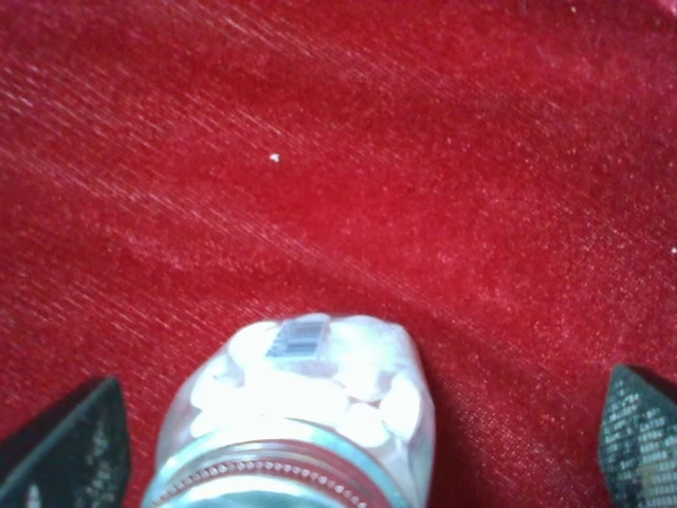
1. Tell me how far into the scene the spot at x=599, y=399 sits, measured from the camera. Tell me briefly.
It's 14 cm away.
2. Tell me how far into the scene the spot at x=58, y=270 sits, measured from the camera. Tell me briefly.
It's 15 cm away.
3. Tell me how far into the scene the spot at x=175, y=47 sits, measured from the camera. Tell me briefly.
It's 14 cm away.
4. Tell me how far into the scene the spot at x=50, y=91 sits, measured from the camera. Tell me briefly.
It's 14 cm away.
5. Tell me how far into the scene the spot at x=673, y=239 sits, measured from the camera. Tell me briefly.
It's 14 cm away.
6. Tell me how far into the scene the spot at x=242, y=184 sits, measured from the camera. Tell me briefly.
It's 14 cm away.
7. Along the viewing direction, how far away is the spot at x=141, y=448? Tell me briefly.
Close to 15 cm.
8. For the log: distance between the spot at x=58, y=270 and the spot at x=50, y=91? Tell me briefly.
Roughly 4 cm in a straight line.
